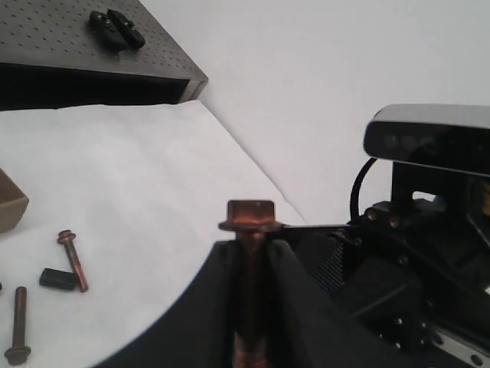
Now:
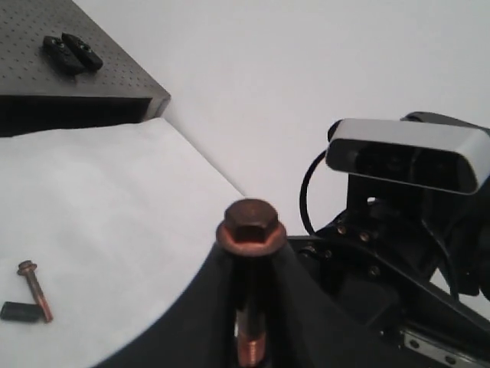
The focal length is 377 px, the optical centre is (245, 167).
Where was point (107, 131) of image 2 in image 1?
[145, 110]
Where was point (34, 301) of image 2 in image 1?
[71, 270]
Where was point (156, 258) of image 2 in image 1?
[187, 239]
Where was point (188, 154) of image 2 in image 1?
[222, 138]
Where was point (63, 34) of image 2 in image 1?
[109, 11]
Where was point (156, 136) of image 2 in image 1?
[192, 118]
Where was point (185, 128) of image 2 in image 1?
[220, 112]
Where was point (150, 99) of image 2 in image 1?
[188, 80]
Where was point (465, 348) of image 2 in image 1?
moved
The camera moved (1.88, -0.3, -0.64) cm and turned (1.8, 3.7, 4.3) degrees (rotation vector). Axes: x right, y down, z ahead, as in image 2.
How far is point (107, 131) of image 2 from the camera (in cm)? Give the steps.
Same point in image 1: (145, 110)
Lens distortion: small
Without the rotation = (145, 110) rotated by (-1.8, -3.7, -4.3) degrees = (115, 130)
Shift in x = 115 - 107 = 8 px, too small to triangulate
Estimated depth ≈ 74.1 cm
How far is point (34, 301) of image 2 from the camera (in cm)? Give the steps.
Same point in image 1: (71, 270)
Lens distortion: small
Without the rotation = (71, 270) rotated by (-1.8, -3.7, -4.3) degrees = (48, 301)
Shift in x = 48 - 34 = 14 px
Pixels from centre = 48 - 245 = -197 px
Depth = (focal length · move right - pixels from centre · move ahead) / shift = (377 · 1.88 - (-197) · (-0.64)) / 14 = (708.76 - 126.08) / 14 = 582.68 / 14 = 41.6 cm
